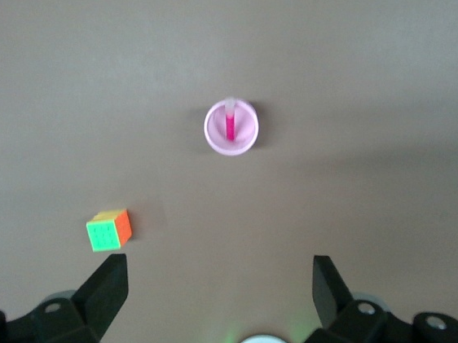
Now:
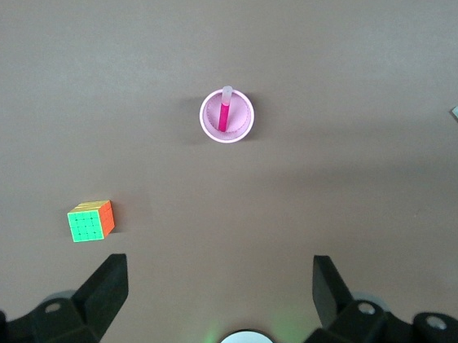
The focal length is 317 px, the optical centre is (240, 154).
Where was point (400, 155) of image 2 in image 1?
[418, 158]
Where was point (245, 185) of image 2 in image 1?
[256, 192]
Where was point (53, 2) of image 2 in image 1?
[63, 21]
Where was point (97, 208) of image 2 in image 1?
[113, 218]
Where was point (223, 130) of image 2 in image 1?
[232, 139]
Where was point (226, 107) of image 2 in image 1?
[231, 119]
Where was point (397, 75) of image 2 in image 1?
[413, 74]
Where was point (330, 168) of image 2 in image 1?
[343, 173]
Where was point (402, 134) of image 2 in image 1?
[420, 137]
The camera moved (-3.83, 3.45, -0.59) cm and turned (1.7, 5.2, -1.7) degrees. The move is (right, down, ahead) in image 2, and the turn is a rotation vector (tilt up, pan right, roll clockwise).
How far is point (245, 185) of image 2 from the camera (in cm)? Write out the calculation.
In image 1: (256, 192)
Lens distortion: small
Corrected for the turn = (256, 192) rotated by (-1.7, -5.2, 1.7) degrees = (226, 202)
Shift in x = 226 - 245 = -19 px
Pixels from centre = 226 - 240 = -14 px
Depth = (focal length * move right - pixels from centre * move ahead) / shift = (317 * (-3.83) - (-14) * (-0.59)) / (-19) = (-1214.11 - 8.26) / (-19) = -1222.37 / (-19) = 64.3 cm
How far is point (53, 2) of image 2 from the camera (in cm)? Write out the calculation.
In image 1: (63, 21)
Lens distortion: small
Corrected for the turn = (63, 21) rotated by (-1.7, -5.2, 1.7) degrees = (30, 19)
Shift in x = 30 - 53 = -23 px
Pixels from centre = 30 - 240 = -210 px
Depth = (focal length * move right - pixels from centre * move ahead) / shift = (317 * (-3.83) - (-210) * (-0.59)) / (-23) = (-1214.11 - 123.9) / (-23) = -1338.01 / (-23) = 58.2 cm
